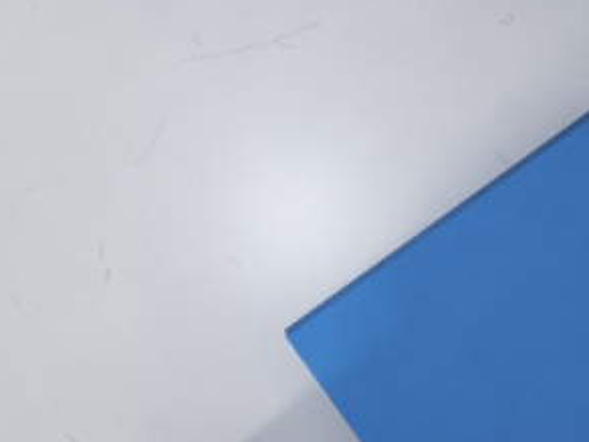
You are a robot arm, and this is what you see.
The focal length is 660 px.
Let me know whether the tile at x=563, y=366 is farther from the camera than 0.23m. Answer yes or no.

no

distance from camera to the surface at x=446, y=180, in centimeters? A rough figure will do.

about 12cm

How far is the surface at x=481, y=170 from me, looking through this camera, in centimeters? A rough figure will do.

about 12cm

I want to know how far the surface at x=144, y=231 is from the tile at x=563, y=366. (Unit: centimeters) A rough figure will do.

about 7cm

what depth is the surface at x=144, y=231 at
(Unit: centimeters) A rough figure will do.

about 11cm

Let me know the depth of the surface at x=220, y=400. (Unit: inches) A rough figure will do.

about 5in

